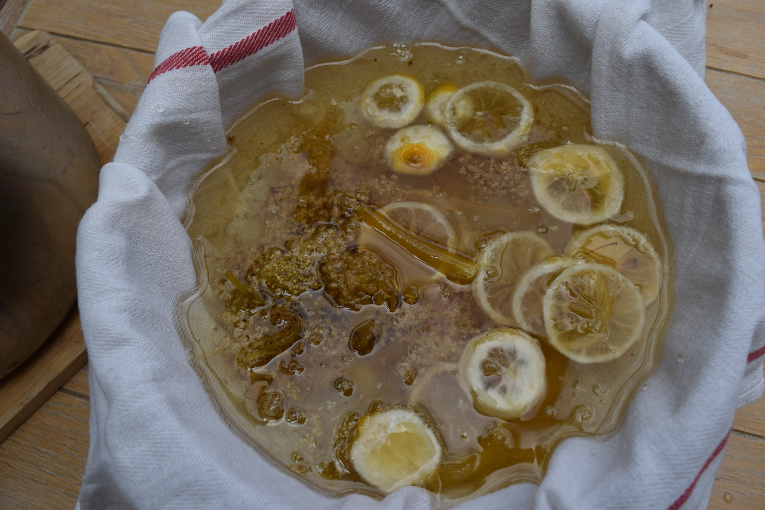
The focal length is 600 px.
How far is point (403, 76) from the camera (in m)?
0.358
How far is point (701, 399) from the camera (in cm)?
24.8
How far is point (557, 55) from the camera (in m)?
0.333
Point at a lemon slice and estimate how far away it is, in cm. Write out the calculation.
Pixel: (593, 313)
Opposite edges: (544, 300), (643, 327)
Size in the image = √((643 − 544)² + (327 − 300)²) = 103 px
Real size ≈ 5.3 cm
Distance = focal length × real size ÷ size in the image = 600 × 5.3 ÷ 103 = 30.9 cm
